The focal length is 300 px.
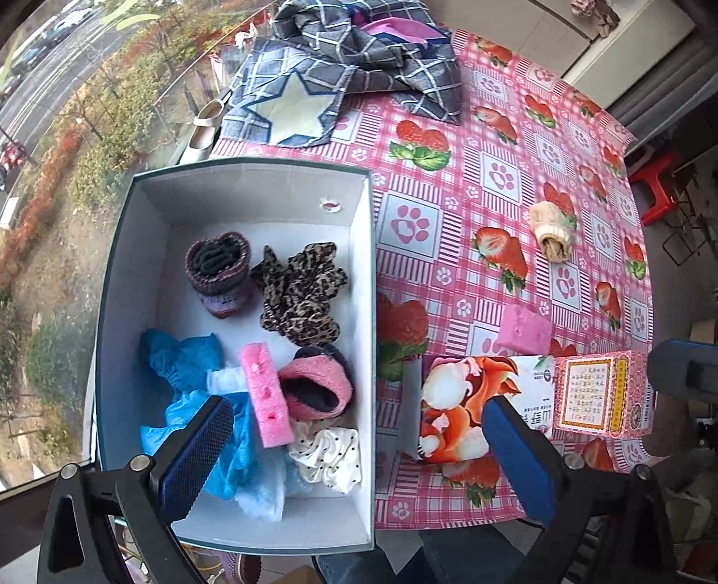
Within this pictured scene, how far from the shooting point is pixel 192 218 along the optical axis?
0.267 metres

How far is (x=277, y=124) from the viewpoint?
31.8 cm

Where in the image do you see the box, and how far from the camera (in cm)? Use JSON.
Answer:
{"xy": [123, 284], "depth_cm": 18.4}

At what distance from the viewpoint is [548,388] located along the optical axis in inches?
9.30

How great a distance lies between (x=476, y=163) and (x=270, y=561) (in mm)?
1140

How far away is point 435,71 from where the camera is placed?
32.2 centimetres

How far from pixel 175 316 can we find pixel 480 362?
0.287m

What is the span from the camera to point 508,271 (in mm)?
330

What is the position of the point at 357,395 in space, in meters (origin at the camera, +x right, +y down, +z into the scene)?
(-0.001, 0.079, 0.218)

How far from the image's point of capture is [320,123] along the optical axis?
0.330 metres

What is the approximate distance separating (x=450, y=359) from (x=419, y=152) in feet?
0.863

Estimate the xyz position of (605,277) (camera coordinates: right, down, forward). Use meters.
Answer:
(0.413, -0.033, 0.372)

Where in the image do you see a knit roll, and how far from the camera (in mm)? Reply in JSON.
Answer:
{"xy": [220, 274], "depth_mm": 208}

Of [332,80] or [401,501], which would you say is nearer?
[401,501]

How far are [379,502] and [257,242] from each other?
288mm

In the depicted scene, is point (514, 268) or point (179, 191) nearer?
point (179, 191)

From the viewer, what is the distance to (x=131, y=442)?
169 millimetres

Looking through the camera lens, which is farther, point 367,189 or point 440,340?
point 440,340

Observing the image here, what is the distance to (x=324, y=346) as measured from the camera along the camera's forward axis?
0.250 meters
